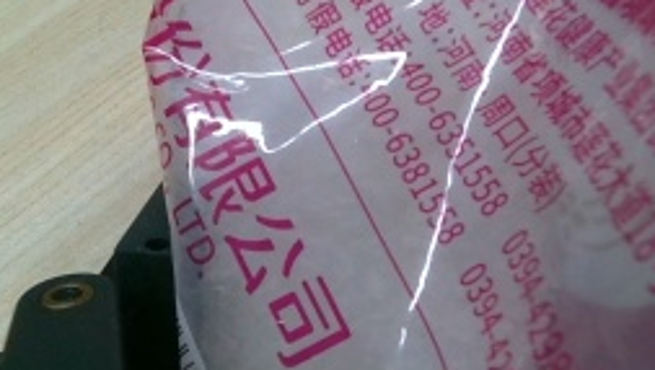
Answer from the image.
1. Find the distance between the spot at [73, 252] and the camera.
The depth is 0.110 meters.
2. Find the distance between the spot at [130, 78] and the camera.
The depth is 0.131 meters.
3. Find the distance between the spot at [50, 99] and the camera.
The depth is 0.128 meters.
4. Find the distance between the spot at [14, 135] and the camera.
The depth is 0.123 meters.
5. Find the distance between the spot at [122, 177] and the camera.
The depth is 0.118 meters.
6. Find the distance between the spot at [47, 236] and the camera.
The depth is 0.111 meters.
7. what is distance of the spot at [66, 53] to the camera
0.135 meters, roughly.
